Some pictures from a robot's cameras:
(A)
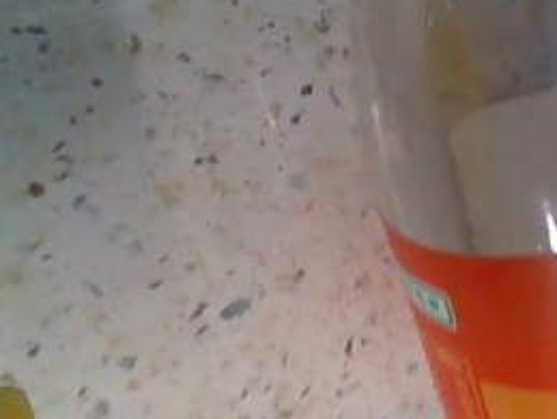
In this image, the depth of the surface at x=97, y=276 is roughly 0.142 m.
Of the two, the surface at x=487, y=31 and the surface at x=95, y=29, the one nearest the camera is the surface at x=487, y=31.
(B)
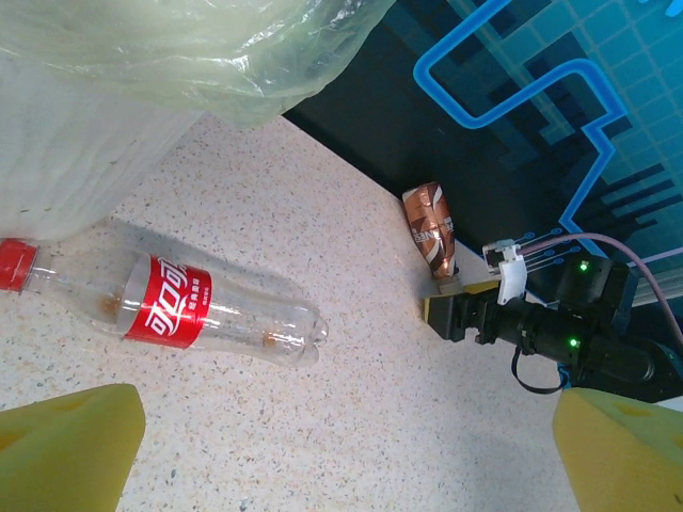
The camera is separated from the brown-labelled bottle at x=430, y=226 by 0.586 m.
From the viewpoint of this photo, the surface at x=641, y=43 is 0.427 m away.
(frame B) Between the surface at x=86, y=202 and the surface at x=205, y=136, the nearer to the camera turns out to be the surface at x=86, y=202.
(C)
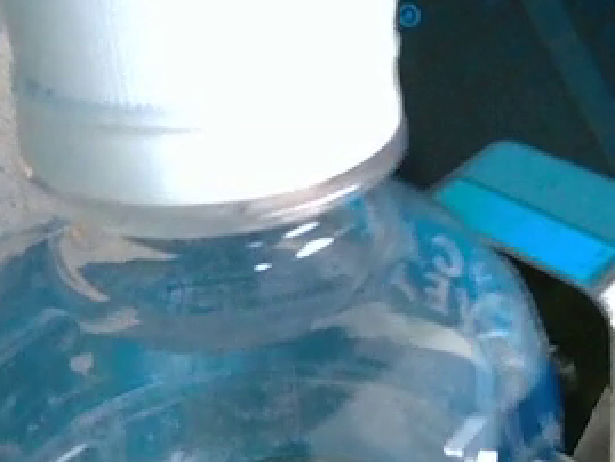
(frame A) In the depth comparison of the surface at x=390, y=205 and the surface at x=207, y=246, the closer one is the surface at x=390, y=205.
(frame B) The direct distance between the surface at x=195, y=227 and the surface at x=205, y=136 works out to 0.108 m.
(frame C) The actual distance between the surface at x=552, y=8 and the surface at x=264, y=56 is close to 0.582 m.
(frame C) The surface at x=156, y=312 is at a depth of 0.074 m.
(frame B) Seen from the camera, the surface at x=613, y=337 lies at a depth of 0.417 m.
